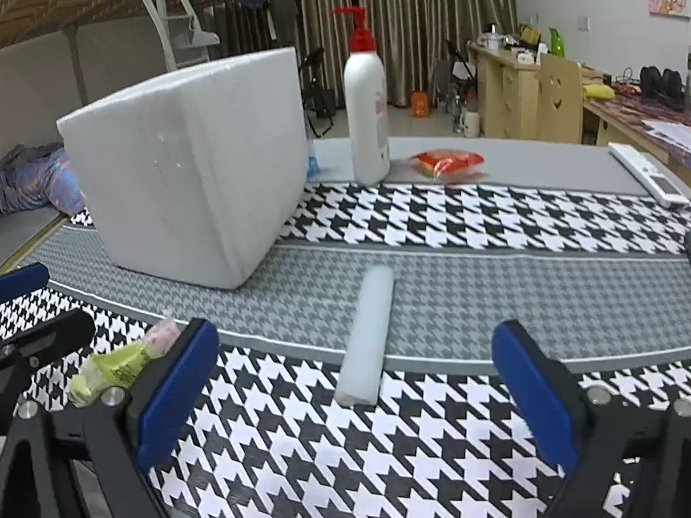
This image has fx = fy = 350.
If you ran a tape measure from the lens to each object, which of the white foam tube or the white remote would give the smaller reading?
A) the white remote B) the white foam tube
B
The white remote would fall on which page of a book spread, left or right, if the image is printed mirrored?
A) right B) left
B
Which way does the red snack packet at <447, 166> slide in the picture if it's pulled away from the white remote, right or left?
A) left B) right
A
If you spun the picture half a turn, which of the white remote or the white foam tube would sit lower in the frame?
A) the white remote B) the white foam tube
A
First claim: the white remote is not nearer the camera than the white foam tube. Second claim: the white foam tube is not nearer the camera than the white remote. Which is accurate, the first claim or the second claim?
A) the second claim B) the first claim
B
